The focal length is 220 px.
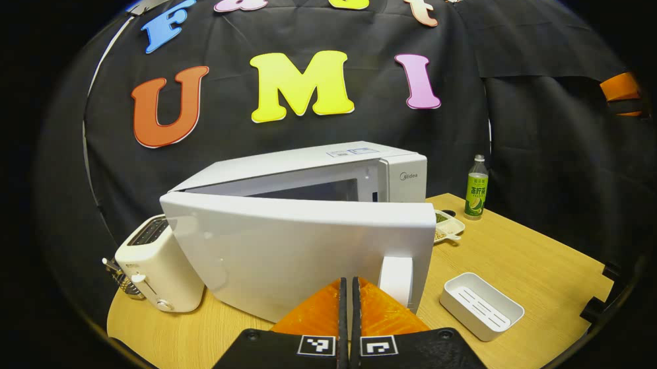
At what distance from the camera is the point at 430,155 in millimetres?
747

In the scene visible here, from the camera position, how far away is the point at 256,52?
1.751 feet

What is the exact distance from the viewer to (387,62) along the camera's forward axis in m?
0.650

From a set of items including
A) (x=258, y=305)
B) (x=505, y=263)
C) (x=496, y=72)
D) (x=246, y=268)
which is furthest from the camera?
(x=496, y=72)

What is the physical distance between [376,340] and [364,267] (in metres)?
0.082

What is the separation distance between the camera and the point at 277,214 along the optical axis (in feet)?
0.477

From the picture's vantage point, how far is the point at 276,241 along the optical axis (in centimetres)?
15.4

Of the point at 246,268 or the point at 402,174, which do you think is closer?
the point at 246,268

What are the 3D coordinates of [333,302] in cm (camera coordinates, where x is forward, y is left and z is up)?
(10.5, -0.1, -7.8)

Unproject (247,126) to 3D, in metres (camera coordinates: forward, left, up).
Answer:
(0.587, 0.248, 0.199)

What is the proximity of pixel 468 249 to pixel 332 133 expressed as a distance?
54.6 centimetres

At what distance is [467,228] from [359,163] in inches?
14.99

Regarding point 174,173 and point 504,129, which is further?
point 504,129

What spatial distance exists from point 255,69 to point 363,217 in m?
0.661

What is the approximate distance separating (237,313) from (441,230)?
18.85 inches

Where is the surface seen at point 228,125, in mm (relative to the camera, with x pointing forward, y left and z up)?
(567, 306, 200)

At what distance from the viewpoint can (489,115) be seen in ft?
2.324

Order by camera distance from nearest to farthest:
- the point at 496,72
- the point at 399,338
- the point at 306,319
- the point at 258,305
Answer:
the point at 399,338 < the point at 306,319 < the point at 258,305 < the point at 496,72

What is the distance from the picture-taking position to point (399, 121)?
2.277ft

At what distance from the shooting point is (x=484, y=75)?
25.45 inches

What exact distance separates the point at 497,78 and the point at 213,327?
4.358 feet

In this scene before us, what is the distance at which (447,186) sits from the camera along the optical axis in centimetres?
78.8

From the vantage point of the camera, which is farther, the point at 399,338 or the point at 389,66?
the point at 389,66
